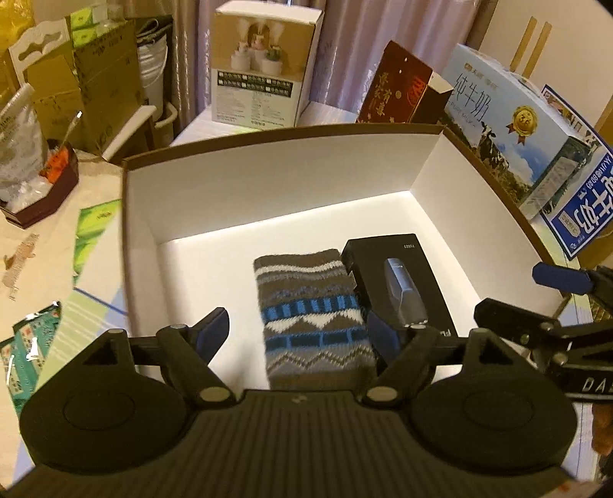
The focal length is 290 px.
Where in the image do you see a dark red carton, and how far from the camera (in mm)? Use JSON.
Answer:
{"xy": [398, 88], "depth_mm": 345}

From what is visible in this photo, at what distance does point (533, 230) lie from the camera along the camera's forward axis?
220 mm

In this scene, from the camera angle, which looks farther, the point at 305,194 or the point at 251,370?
the point at 305,194

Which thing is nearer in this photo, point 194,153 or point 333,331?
point 194,153

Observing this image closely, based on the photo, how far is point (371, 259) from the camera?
0.844ft

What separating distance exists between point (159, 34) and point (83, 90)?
0.520m

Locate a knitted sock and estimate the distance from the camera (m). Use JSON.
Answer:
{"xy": [310, 313], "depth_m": 0.237}

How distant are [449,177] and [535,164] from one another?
0.152m

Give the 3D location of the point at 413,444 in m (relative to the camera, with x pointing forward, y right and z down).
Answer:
(0.043, 0.022, 0.039)

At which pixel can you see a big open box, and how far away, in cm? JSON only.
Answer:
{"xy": [267, 134], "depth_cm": 22.6}

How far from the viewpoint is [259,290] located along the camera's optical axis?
254 millimetres

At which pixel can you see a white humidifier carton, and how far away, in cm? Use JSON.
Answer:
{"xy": [264, 69], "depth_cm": 33.0}

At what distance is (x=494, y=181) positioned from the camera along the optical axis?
0.255m

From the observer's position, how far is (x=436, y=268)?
32.0cm

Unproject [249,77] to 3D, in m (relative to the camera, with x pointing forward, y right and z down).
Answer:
(0.342, -0.068, -0.229)

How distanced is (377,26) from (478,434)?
131.3 centimetres

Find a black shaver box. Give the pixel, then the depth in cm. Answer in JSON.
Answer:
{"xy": [398, 276], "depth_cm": 25.0}

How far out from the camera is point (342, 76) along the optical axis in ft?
3.780

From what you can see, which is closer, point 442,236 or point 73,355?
point 73,355

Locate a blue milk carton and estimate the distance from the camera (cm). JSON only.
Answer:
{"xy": [498, 126], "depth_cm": 34.0}

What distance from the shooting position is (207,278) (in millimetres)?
269

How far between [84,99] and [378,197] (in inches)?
35.22

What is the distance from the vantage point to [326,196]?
1.070 feet
